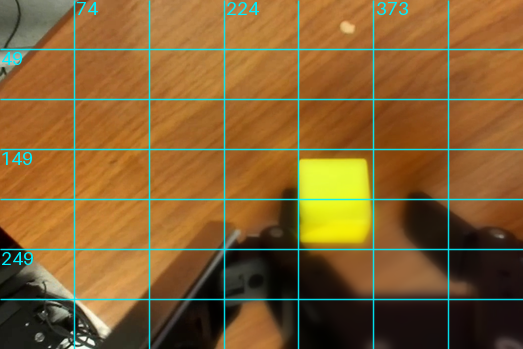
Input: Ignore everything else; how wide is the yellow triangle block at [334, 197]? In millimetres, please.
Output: Roughly 30mm.
